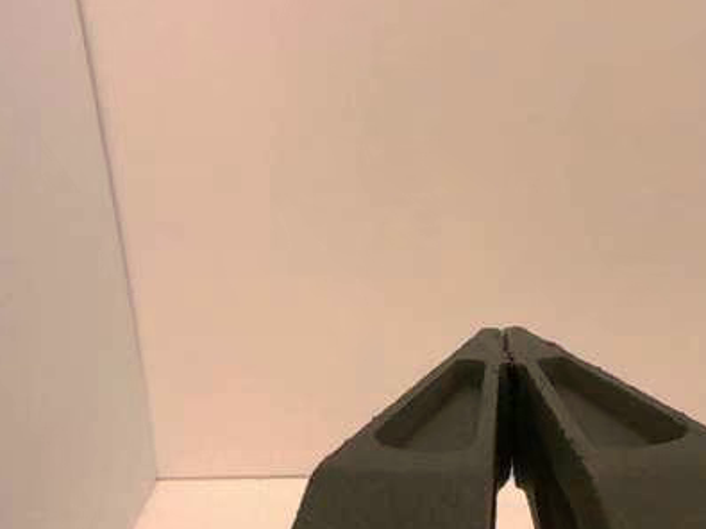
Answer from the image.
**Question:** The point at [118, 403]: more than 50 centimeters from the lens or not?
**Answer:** yes

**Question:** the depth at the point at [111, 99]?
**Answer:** 61.7 centimeters

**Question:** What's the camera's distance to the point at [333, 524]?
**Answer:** 7.6 centimeters

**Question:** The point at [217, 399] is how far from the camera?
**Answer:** 71.7 centimeters

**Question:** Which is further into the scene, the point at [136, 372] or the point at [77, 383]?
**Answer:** the point at [136, 372]

